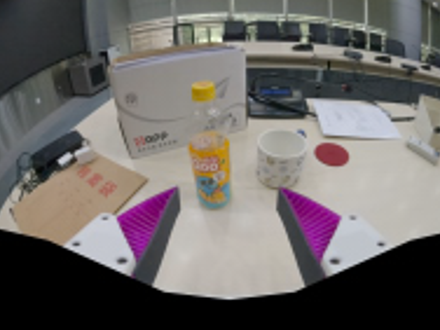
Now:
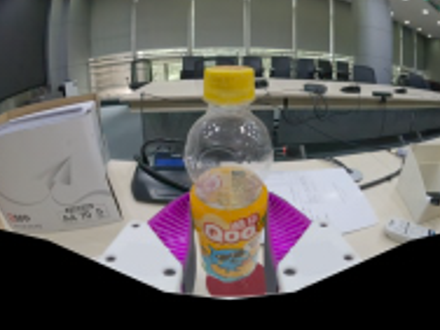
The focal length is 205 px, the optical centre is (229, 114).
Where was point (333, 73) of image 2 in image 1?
[367, 44]
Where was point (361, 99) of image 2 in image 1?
[391, 69]
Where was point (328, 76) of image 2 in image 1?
[362, 45]
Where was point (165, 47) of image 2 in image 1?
[205, 13]
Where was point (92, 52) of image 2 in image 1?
[132, 19]
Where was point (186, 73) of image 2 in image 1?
[227, 36]
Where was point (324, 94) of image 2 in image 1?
[360, 60]
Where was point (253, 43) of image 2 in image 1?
[291, 10]
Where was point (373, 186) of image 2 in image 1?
[398, 121]
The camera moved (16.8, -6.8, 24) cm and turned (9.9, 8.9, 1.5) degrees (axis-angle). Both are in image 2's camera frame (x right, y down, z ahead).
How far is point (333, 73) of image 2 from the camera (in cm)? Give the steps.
Same point in image 1: (367, 44)
Lens distortion: too large to triangulate
Depth by eye ≈ 541.7 cm
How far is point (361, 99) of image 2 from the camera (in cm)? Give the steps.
Same point in image 1: (391, 69)
Lens distortion: too large to triangulate
Depth by eye ≈ 152.4 cm
